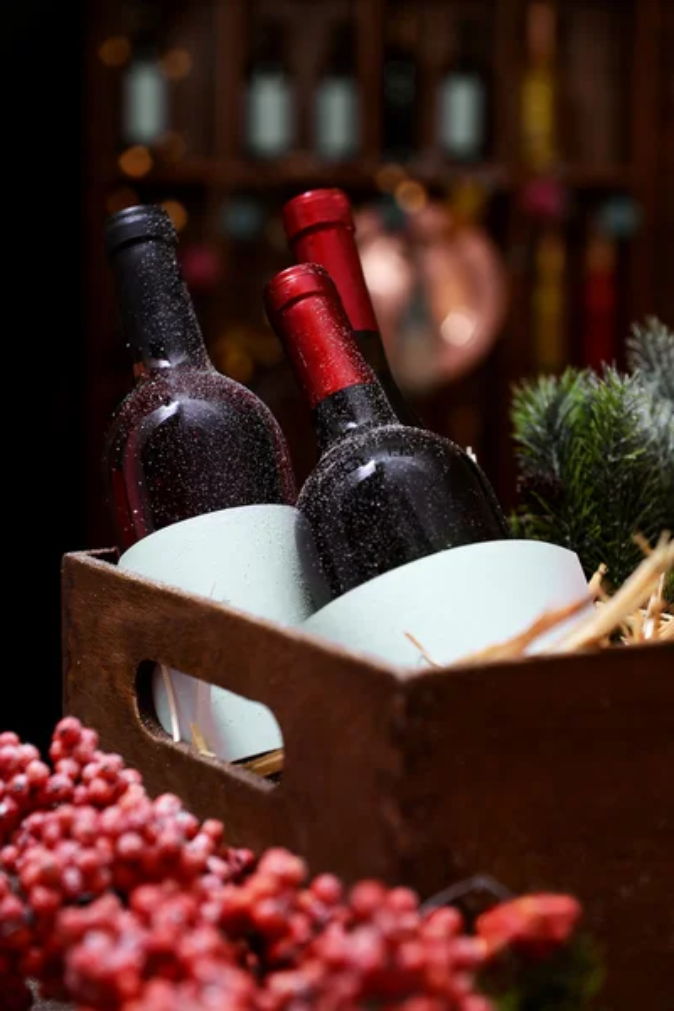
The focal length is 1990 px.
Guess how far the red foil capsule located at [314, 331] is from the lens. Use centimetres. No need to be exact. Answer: 83
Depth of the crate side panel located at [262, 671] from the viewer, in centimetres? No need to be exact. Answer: 73
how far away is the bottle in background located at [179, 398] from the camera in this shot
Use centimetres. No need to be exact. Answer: 84
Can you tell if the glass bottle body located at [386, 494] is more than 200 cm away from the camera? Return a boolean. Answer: False
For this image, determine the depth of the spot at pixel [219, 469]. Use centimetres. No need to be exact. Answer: 84
